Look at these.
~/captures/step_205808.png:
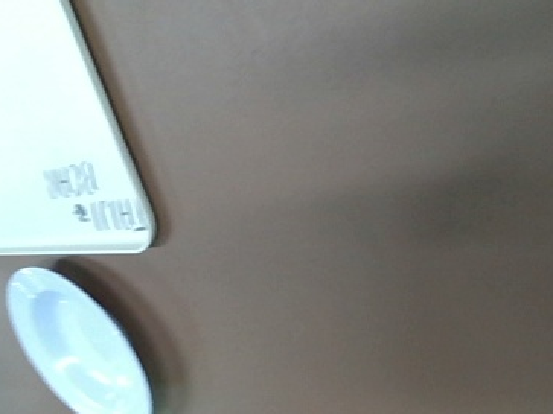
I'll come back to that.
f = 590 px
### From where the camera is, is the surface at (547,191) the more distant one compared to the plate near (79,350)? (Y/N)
N

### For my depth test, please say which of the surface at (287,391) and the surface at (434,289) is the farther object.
Probably the surface at (287,391).

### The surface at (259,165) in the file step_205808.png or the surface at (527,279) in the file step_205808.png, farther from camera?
The surface at (259,165) in the file step_205808.png is more distant.

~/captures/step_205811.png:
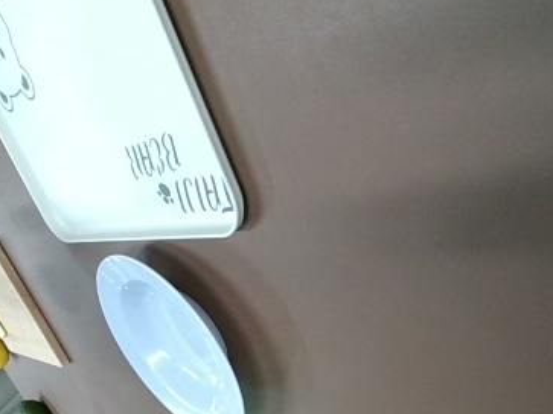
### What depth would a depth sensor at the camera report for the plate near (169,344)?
Close to 24.7 inches.

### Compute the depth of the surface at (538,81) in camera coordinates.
Around 9.9 inches.

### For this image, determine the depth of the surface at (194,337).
Looks like 23.0 inches.

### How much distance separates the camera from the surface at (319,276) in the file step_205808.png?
Roughly 16.8 inches from the viewpoint.

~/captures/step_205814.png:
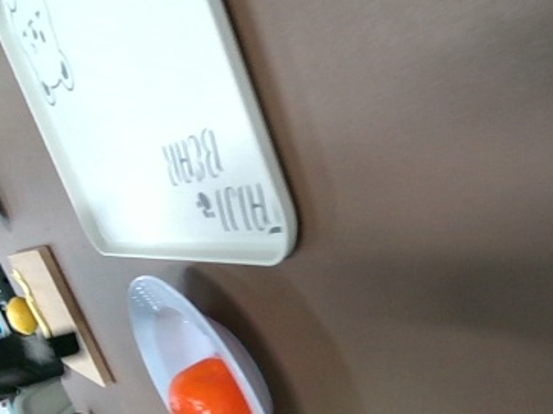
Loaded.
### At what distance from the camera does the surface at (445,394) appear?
11.0 inches from the camera.

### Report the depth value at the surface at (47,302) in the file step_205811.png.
Close to 35.9 inches.

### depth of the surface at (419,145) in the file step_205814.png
The depth is 9.4 inches.

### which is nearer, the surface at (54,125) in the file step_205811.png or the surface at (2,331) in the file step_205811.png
the surface at (54,125) in the file step_205811.png

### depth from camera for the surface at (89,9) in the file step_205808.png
About 18.0 inches.

